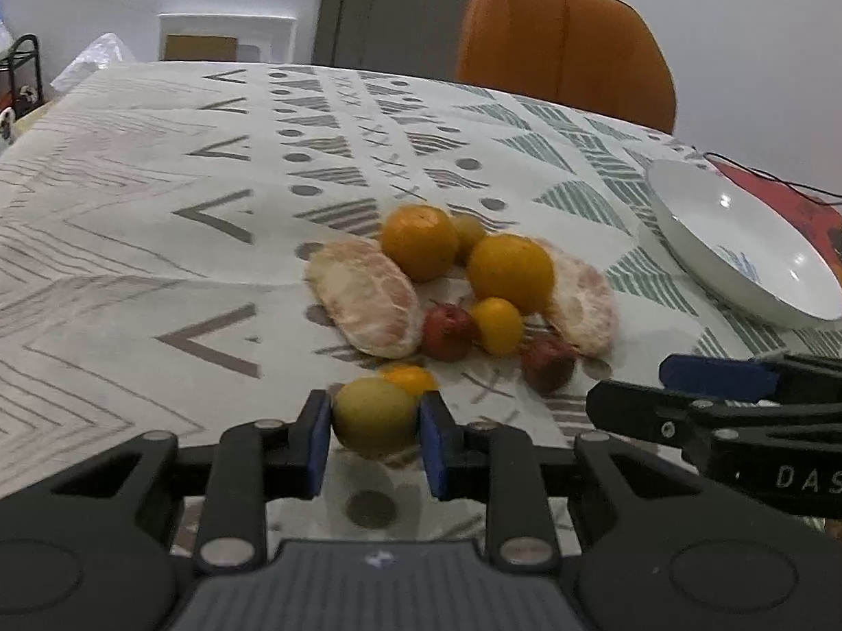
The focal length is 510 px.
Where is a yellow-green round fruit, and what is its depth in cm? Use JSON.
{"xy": [374, 410], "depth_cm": 13.8}
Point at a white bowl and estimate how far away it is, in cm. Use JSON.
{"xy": [724, 234], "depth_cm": 37.8}
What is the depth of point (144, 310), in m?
0.21
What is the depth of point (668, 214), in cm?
30.7
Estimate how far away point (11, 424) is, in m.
0.15
